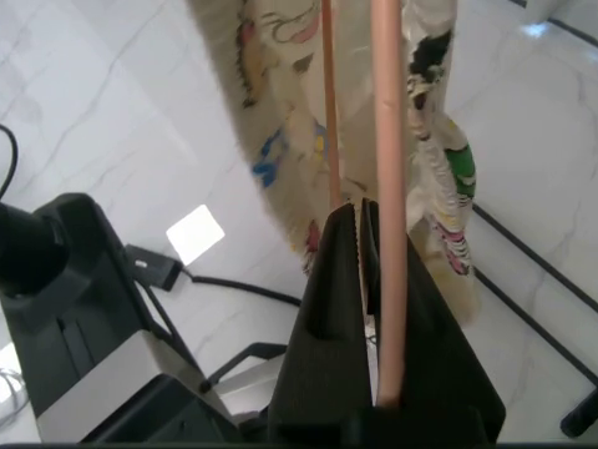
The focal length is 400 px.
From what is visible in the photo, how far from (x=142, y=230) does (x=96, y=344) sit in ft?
3.380

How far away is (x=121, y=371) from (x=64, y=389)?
0.068 metres

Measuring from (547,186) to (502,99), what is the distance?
1.121ft

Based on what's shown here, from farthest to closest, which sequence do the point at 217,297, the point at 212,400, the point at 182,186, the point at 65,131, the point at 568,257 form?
the point at 65,131
the point at 182,186
the point at 217,297
the point at 568,257
the point at 212,400

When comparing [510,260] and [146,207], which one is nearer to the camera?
[510,260]

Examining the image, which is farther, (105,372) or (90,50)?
(90,50)

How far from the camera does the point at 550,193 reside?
1.102m

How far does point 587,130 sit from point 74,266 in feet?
4.439

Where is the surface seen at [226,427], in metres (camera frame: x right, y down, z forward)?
(-0.068, 0.191, 0.383)

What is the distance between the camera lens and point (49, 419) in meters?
0.401

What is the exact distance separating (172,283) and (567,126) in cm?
130.5

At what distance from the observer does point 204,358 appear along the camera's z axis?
3.780 feet

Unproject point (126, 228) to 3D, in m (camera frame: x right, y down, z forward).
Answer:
(-0.584, 0.015, 1.408)

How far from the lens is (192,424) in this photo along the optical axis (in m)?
0.379

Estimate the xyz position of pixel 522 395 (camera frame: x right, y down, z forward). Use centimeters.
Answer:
(53.2, 40.9, 91.8)

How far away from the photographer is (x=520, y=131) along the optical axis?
1.206 m

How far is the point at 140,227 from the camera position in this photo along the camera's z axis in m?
1.399

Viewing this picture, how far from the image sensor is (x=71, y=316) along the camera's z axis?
44.3 cm

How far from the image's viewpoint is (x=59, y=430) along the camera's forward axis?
1.287 feet

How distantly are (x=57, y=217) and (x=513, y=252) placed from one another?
1042 millimetres

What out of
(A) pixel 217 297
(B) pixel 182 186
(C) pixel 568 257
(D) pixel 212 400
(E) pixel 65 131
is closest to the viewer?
(D) pixel 212 400

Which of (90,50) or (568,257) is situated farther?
(90,50)

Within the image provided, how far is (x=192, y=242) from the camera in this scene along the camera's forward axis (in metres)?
1.323
